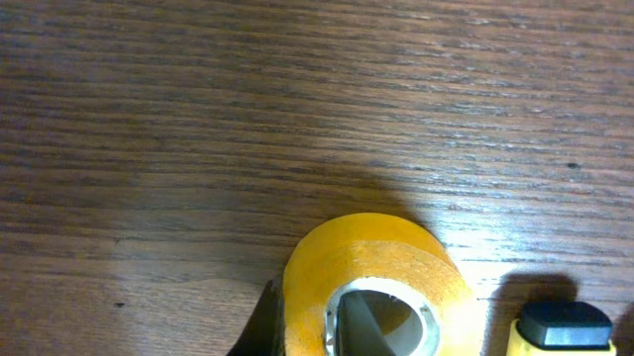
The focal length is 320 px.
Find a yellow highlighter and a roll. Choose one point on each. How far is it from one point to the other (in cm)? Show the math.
Yellow highlighter: at (560, 327), depth ≈ 8.9 cm
Roll: at (369, 252), depth ≈ 8.0 cm
Gap in the image plane ≈ 6.0 cm
Depth gap = 8.9 - 8.0 = 0.9 cm
Straight-line distance = √(gap in the image plane² + depth gap²) = √(6.0² + 0.9²) = 6.1 cm
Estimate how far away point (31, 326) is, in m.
0.11
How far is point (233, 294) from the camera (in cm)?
10.2
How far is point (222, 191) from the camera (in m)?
0.09
